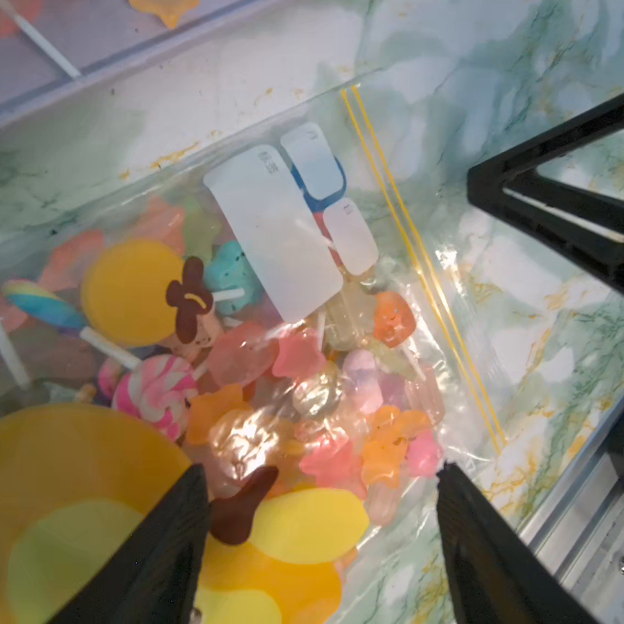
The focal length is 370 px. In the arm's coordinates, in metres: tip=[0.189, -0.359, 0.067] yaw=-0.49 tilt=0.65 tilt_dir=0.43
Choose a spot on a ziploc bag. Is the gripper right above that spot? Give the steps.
Ziploc bag: at (274, 235)
Where the gripper would land: (276, 437)
Error right in the picture ≈ 0.001 m
Error up in the picture ≈ 0.065 m
Picture right, in the arm's axes = (cos(yaw), sin(yaw)) = (cos(-0.49), sin(-0.49)) = (0.882, -0.471)
Picture up, in the arm's axes = (-sin(yaw), cos(yaw)) = (0.471, 0.882)
Move = error right × picture right + error up × picture up = 0.001 × (0.882, -0.471) + 0.065 × (0.471, 0.882) = (0.031, 0.057) m
Target = tip + move = (0.189, -0.359) + (0.031, 0.057) = (0.220, -0.302) m
Length of the move = √(0.031² + 0.057²) = 0.065 m
Lined up (within 0.02 m)? 0.065 ≥ 0.02, so no
